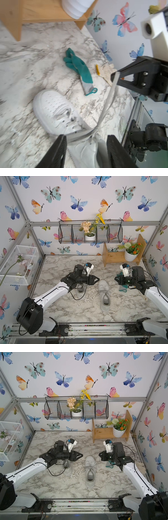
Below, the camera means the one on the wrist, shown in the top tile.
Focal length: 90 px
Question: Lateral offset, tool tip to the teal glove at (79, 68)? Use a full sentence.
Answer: Compared with the fingertips, the teal glove at (79, 68) sits off to the side by 29 mm left.

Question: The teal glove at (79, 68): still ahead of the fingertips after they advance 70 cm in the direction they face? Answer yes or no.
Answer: No.

